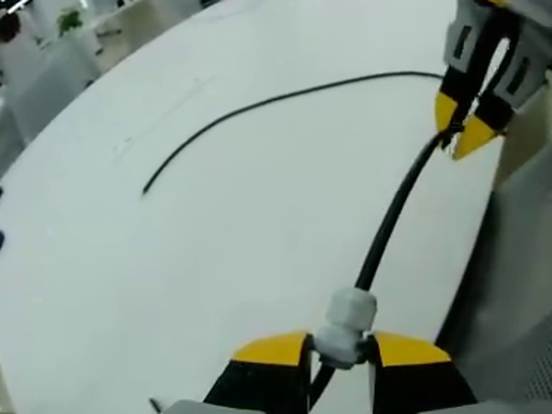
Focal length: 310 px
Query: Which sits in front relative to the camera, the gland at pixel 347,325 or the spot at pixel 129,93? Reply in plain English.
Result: It's the gland at pixel 347,325.
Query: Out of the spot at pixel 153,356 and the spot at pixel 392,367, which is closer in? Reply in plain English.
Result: I'd say the spot at pixel 392,367.
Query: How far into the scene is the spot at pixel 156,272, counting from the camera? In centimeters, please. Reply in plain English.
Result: The camera is 35.1 cm from the spot at pixel 156,272.
